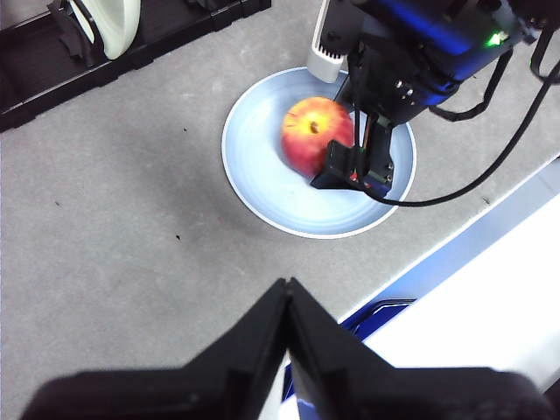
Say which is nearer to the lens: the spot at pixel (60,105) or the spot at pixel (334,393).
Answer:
The spot at pixel (334,393).
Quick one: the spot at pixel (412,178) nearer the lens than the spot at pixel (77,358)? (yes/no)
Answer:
No.
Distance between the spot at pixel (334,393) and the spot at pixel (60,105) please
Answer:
47.4 cm.
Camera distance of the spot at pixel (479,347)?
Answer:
36.2 cm.
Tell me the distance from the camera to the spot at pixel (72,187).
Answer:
40.1 cm.
